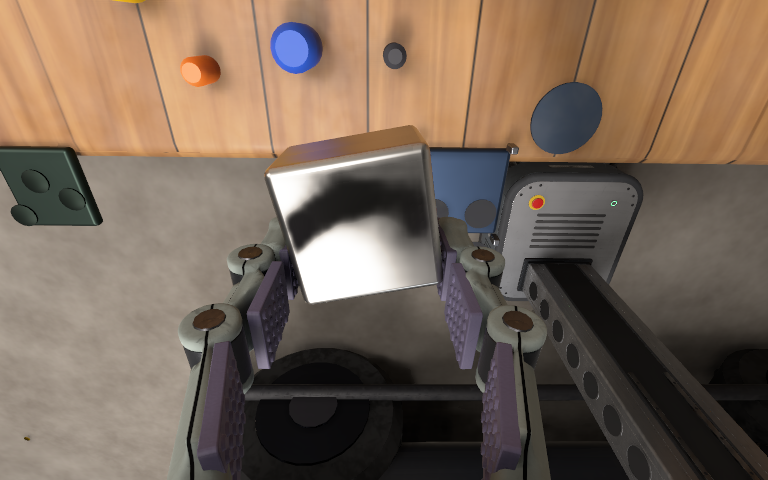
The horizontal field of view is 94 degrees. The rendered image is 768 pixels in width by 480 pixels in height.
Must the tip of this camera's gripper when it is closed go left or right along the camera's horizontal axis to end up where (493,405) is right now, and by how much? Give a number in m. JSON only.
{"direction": "right", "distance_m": 0.029}

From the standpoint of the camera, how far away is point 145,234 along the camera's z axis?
1.384 meters

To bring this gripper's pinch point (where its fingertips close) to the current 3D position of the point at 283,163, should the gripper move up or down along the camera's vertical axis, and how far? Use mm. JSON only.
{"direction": "up", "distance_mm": 31}

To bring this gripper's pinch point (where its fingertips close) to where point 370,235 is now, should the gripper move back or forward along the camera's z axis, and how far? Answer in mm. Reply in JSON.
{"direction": "back", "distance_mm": 25}

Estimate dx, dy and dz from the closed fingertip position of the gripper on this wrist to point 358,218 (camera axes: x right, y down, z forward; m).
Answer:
(-0.002, -0.015, -0.028)

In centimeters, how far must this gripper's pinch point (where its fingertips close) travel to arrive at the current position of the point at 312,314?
152.1

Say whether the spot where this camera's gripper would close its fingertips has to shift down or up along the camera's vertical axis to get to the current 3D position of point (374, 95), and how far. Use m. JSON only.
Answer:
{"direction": "up", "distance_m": 0.149}

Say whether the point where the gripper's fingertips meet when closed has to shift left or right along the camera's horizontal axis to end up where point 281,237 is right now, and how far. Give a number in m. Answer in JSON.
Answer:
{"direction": "left", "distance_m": 0.031}

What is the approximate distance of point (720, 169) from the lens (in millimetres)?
1290

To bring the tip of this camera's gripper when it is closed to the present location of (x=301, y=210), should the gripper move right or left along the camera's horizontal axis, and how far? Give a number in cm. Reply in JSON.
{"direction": "left", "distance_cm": 1.9}

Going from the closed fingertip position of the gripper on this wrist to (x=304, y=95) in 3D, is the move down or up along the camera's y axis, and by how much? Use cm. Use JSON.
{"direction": "up", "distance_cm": 14.9}

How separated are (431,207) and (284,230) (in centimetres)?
4.6

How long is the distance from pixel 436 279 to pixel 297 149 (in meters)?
0.065

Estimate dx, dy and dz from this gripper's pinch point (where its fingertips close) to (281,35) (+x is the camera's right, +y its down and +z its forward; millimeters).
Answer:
(-75, -171, 148)

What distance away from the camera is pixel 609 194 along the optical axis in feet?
3.485

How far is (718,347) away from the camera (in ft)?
5.690

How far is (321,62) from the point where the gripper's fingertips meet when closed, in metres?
0.269

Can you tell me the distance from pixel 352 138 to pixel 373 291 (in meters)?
0.054

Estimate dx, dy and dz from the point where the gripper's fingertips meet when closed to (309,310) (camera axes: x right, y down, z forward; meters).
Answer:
(-0.320, 0.300, 1.443)

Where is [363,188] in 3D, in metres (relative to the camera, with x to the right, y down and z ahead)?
(-0.006, -0.015, 0.108)
